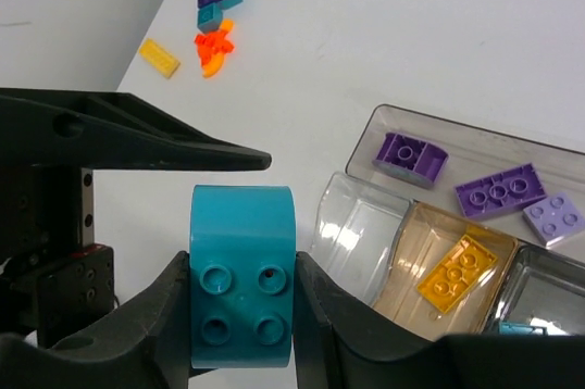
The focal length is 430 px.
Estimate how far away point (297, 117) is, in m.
0.52
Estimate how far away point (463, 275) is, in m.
0.35
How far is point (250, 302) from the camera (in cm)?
12.8
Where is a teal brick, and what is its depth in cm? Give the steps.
Location: (241, 259)
Edges: (242, 186), (242, 367)
Span in pixels = 367 - 186 = 181 px
Physical span ≈ 5.7 cm
Depth = focal length * physical span / span in pixels = 430 * 5.7 / 181 = 13.5 cm
